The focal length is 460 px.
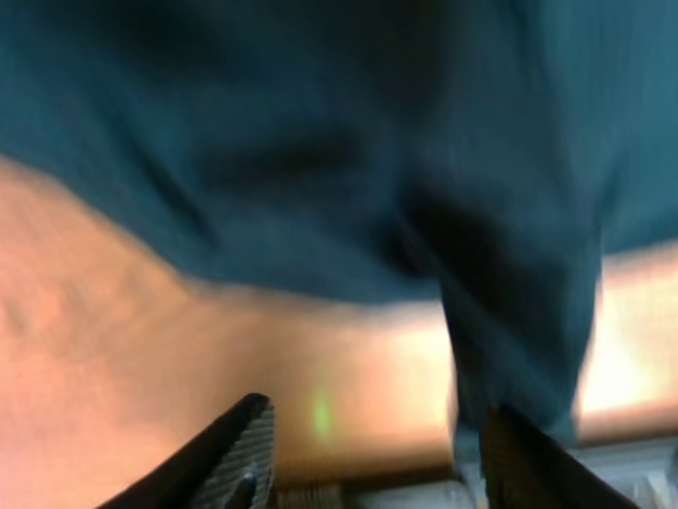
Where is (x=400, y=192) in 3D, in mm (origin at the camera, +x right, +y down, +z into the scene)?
(21, -21, 153)

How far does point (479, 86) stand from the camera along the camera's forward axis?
0.417ft

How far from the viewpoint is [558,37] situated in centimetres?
11.6

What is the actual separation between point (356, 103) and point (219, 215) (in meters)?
0.063

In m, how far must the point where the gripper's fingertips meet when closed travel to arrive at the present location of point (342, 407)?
0.159

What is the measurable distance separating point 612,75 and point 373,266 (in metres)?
0.100

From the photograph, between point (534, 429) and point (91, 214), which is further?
point (91, 214)

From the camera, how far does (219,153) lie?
0.148 meters

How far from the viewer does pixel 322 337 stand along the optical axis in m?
0.205

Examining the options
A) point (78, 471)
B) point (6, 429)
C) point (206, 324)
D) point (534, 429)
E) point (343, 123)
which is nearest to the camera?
point (534, 429)

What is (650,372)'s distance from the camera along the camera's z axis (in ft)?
0.698

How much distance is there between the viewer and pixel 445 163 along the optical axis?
0.144 m

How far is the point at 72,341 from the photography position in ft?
0.707

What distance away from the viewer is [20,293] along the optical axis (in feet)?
0.638

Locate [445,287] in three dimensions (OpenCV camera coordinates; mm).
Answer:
(42, 13, 178)

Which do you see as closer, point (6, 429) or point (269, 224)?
point (269, 224)

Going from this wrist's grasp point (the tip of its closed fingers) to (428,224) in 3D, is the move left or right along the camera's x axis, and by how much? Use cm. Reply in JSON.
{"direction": "right", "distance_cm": 2.4}

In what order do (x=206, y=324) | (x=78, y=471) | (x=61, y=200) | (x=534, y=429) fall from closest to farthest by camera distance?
(x=534, y=429)
(x=61, y=200)
(x=206, y=324)
(x=78, y=471)

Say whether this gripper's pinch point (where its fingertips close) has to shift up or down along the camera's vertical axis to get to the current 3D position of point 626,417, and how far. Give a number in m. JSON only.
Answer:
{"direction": "down", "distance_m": 0.058}

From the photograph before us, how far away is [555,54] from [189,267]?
0.143m

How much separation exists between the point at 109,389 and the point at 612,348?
0.248 metres

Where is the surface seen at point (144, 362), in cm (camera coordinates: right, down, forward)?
(-9.1, 5.1, 22.5)

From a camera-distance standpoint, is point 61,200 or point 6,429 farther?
point 6,429

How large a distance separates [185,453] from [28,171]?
0.418 feet

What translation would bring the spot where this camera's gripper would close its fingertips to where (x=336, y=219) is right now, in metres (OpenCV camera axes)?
(-0.008, -0.046, 0.068)

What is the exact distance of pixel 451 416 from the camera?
9.83 inches

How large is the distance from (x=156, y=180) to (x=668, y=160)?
0.544 ft
